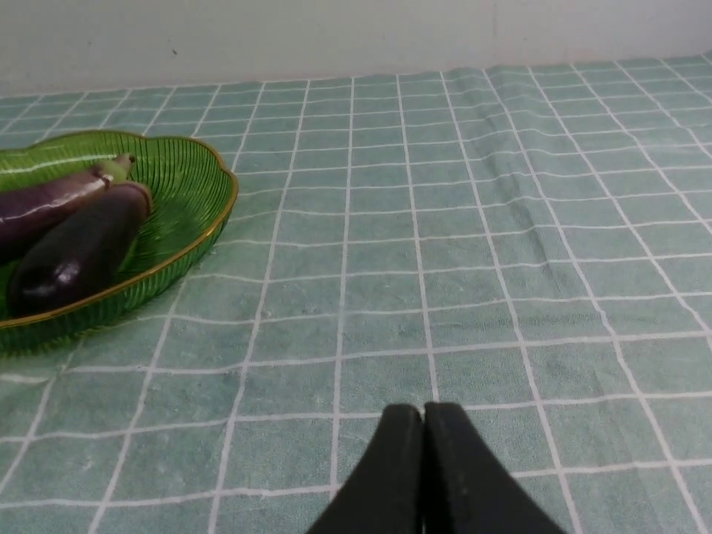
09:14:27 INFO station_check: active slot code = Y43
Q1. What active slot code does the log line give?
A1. The active slot code is Y43.

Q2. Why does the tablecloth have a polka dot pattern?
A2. It doesn't; it has a grid of lines.

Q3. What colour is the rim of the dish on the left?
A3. The rim of the dish is gold.

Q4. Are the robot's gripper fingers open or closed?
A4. The gripper fingers look closed, or very nearly so.

Q5. Estimate the camera's range to the cloth wrinkles @ column 520, row 192. Round it.
A5. 48 centimetres

Q6. distance from camera to point column 380, row 104? Round it.
A6. 66 centimetres

Q7. Checking: how far is point column 662, row 90 from my camera right now? Round it.
A7. 63 centimetres

